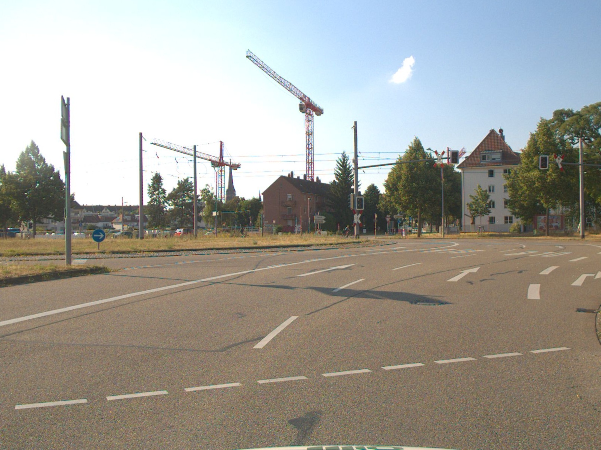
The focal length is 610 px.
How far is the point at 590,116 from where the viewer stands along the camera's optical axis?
6246 centimetres

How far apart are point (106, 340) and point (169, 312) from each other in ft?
8.67

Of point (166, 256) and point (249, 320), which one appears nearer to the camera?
point (249, 320)

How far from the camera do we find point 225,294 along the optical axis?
43.8ft

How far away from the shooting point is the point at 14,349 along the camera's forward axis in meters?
7.48

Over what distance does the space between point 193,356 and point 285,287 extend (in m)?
7.55

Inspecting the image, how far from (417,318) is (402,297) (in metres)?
2.74

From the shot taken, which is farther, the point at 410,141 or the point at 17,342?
the point at 410,141

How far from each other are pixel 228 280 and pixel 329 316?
6.92 metres

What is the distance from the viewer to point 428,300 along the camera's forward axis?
1224 cm

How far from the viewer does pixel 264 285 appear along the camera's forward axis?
14941 mm

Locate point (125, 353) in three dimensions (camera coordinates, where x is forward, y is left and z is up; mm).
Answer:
(7219, 2060, -1441)

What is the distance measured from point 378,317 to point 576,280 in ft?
27.1

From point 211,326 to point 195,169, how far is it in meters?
50.9

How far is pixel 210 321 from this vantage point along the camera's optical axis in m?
9.51

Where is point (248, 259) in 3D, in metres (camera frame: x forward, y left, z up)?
(24.50, 2.10, -1.32)

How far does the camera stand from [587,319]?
377 inches

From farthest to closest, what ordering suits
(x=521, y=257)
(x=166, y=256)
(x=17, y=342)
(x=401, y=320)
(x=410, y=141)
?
(x=410, y=141)
(x=166, y=256)
(x=521, y=257)
(x=401, y=320)
(x=17, y=342)

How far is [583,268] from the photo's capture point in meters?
18.9

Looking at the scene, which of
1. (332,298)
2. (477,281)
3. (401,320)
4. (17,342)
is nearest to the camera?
(17,342)

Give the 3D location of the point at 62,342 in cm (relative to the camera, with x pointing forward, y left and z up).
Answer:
(790, 304, -144)

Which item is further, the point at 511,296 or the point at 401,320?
the point at 511,296

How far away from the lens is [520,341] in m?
7.78
